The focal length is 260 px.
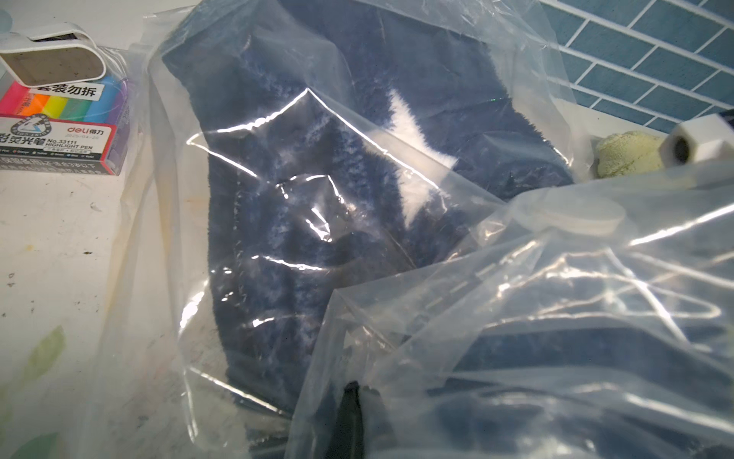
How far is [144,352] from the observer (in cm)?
17.1

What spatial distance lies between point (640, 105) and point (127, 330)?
2.510ft

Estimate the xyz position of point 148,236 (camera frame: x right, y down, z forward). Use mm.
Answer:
(-165, -4, 199)

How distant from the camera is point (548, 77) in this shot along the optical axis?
1.410ft

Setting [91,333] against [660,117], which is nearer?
[91,333]

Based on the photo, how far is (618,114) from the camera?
0.47 metres

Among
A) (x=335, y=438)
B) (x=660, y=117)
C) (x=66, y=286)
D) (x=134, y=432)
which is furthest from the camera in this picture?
(x=660, y=117)

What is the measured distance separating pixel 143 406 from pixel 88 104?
237mm

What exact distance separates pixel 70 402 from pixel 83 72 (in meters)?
0.25

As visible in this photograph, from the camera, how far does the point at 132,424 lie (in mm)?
155

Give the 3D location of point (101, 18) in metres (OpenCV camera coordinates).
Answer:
(-0.287, -0.231, 0.285)

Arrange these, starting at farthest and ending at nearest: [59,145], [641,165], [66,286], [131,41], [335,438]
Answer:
[641,165], [131,41], [59,145], [66,286], [335,438]

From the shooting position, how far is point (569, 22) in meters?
0.37

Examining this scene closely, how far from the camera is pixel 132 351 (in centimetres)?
17.0

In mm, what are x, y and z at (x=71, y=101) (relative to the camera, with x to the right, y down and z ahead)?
(-246, -112, 218)

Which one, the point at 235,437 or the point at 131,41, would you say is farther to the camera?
the point at 131,41

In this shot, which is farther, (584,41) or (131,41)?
(584,41)

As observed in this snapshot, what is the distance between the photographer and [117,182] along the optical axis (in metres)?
0.21

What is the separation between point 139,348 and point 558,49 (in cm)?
61.2

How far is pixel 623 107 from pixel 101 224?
75.1 centimetres

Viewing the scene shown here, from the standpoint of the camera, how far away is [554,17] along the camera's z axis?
0.37 metres

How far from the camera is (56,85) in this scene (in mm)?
221

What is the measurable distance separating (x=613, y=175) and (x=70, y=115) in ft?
1.95
